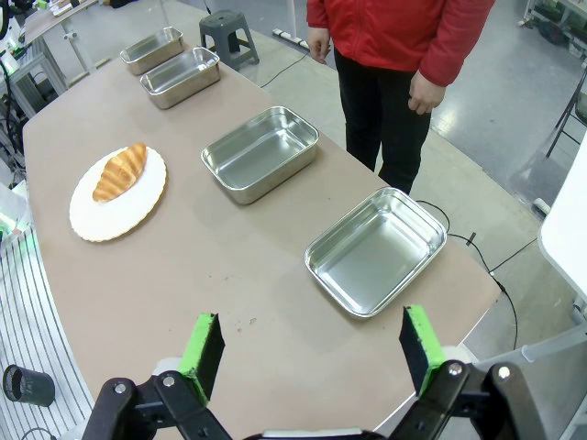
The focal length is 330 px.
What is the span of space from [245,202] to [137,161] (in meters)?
0.24

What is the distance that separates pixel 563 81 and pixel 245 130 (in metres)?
3.23

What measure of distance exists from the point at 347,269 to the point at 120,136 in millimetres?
589

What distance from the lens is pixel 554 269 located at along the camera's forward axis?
4.241 feet

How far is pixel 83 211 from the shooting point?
56.4 centimetres

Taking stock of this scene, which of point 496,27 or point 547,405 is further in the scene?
point 496,27

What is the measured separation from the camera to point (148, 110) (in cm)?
71.4

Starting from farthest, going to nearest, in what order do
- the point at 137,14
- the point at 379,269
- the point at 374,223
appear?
the point at 137,14 → the point at 374,223 → the point at 379,269

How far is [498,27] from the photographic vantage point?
2.56m

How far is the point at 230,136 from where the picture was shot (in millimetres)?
567

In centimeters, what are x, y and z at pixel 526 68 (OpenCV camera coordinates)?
(206.5, -140.7, 217.1)

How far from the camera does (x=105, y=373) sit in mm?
416

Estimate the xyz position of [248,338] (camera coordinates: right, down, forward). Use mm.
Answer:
(-63, 154, 437)

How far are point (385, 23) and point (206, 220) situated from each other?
56.8 cm

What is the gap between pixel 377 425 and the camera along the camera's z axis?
36.3cm

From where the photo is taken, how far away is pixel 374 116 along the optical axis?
1.09m

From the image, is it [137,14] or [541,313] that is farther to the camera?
[137,14]
